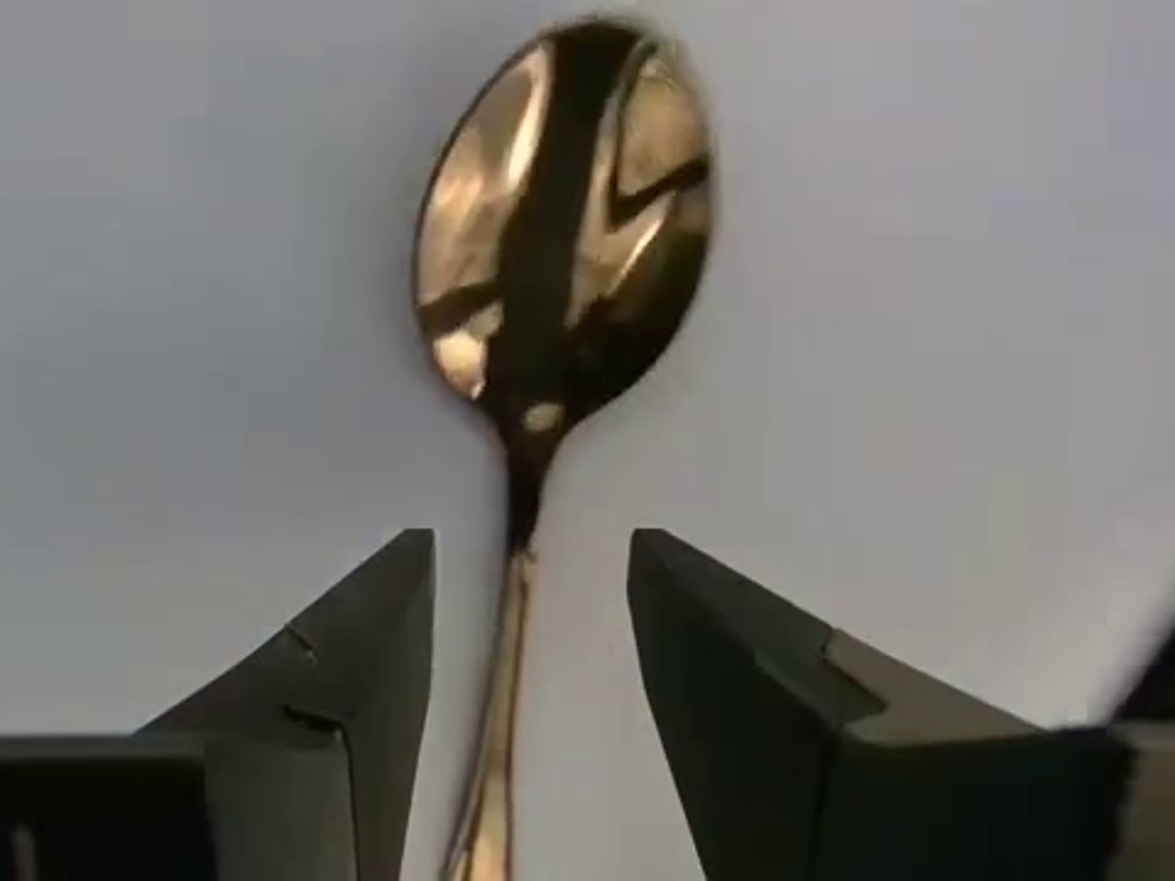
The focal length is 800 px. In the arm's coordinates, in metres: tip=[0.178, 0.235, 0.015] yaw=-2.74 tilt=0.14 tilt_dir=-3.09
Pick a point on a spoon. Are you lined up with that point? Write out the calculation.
Spoon: at (564, 216)
Where the gripper would land: (533, 517)
Offset right in the picture: about 0.002 m
Offset up in the picture: about 0.047 m
Picture right, in the arm's axes = (cos(yaw), sin(yaw)) = (cos(-2.74), sin(-2.74)) = (-0.920, -0.391)
Picture up, in the arm's axes = (-sin(yaw), cos(yaw)) = (0.391, -0.920)
Move = offset right * picture right + offset up * picture up = 0.002 * (-0.920, -0.391) + 0.047 * (0.391, -0.920) = (0.017, -0.044) m
Target = tip + move = (0.178, 0.235) + (0.017, -0.044) = (0.195, 0.191) m
Length of the move = sqrt(0.017^2 + (-0.044)^2) = 0.047 m
Lined up (within 0.02 m)? 0.047 >= 0.02, so no
